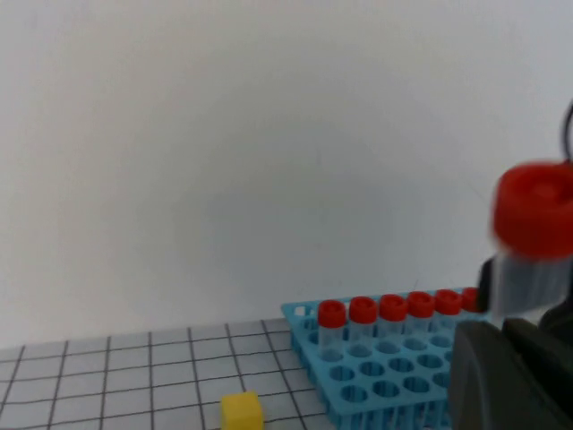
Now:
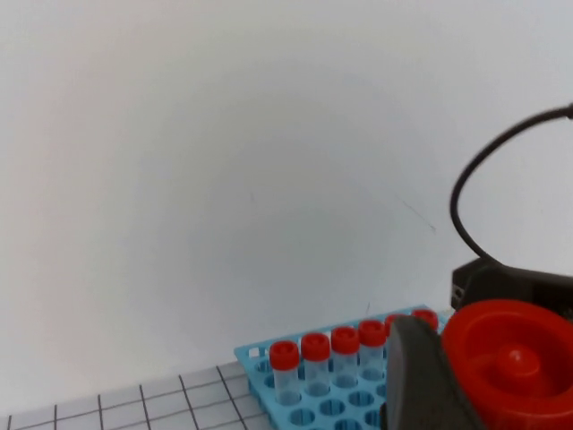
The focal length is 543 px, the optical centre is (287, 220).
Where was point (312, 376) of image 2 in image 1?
[356, 338]
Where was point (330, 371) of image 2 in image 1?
[374, 336]
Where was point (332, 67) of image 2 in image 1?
[410, 34]
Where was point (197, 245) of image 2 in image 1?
[255, 200]
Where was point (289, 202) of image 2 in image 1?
[350, 168]
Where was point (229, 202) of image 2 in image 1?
[291, 162]
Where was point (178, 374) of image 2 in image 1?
[225, 323]
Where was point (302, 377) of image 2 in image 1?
[345, 338]
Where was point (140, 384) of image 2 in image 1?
[188, 327]
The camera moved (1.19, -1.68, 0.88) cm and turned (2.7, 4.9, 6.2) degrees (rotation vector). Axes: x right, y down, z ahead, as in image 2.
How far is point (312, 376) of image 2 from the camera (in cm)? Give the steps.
In image 1: (356, 338)
Lens distortion: small
Corrected for the turn = (356, 338) rotated by (-2.7, -4.9, -6.2) degrees = (324, 358)
Disparity in y = 358 - 376 = -18 px
Pixels from centre = 358 - 220 = 138 px
Depth = (focal length × move down - pixels from centre × move ahead) / disparity = (543 × (-1.68) - 138 × 0.88) / (-18) = (-912.24 - 121.44) / (-18) = -1033.68 / (-18) = 57.4 cm
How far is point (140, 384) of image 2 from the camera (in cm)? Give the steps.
In image 1: (188, 327)
Lens distortion: small
Corrected for the turn = (188, 327) rotated by (-2.7, -4.9, -6.2) degrees = (152, 369)
Disparity in y = 369 - 384 = -15 px
Pixels from centre = 369 - 220 = 149 px
Depth = (focal length × move down - pixels from centre × move ahead) / disparity = (543 × (-1.68) - 149 × 0.88) / (-15) = (-912.24 - 131.12) / (-15) = -1043.36 / (-15) = 69.6 cm
